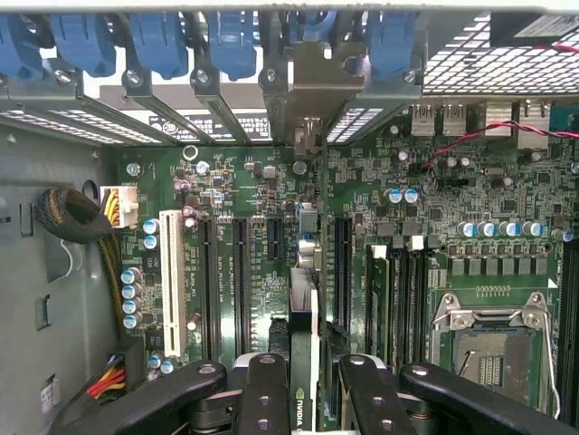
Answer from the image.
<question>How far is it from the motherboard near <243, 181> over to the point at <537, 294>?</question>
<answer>19.7 centimetres</answer>
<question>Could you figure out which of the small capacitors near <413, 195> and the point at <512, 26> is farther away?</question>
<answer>the small capacitors near <413, 195></answer>
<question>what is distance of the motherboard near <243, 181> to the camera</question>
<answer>21.5 centimetres</answer>
